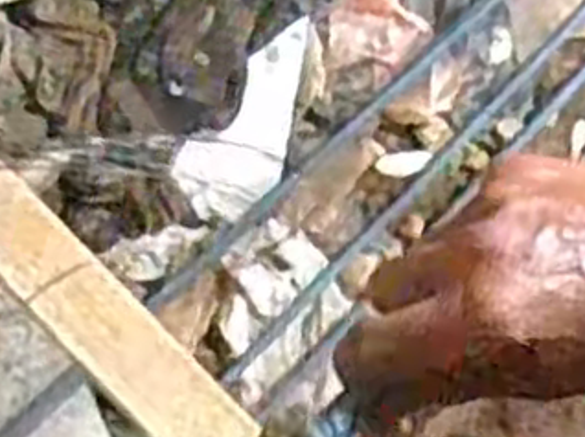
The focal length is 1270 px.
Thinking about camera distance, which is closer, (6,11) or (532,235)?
(532,235)

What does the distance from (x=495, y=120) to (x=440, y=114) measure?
0.193 ft

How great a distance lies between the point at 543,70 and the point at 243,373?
449 mm

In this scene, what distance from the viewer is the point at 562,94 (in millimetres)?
1367

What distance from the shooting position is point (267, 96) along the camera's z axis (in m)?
1.324

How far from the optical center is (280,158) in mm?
1338

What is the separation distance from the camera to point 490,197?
1.525 ft

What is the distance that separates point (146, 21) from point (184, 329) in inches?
12.74

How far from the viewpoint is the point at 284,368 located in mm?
1336

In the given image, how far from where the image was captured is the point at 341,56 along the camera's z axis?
1.344m

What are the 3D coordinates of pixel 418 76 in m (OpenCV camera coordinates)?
(0.133, -0.151, 1.366)

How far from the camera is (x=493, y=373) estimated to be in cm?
46.9

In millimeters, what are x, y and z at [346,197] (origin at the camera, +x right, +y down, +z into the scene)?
(56, -22, 1353)

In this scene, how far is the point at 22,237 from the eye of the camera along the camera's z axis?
0.484 m

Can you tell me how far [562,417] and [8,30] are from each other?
91.1 cm

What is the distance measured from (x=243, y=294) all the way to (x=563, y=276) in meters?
0.904

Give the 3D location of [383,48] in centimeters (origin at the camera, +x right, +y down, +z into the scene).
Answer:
(9.5, -18.0, 135.6)

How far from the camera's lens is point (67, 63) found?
4.202 ft

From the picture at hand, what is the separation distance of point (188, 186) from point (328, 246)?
161mm
